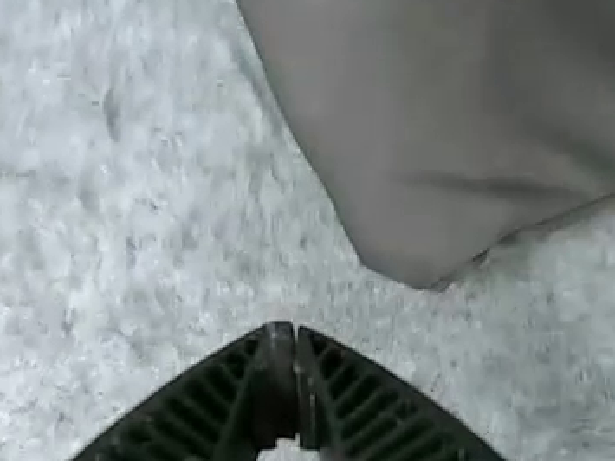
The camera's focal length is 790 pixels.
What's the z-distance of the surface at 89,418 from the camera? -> 9 in
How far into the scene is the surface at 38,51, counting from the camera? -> 8 in
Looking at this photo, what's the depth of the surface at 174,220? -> 9 in
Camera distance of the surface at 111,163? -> 9 in
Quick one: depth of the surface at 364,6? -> 9 in
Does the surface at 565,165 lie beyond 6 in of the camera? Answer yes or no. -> yes
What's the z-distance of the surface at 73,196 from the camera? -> 9 in
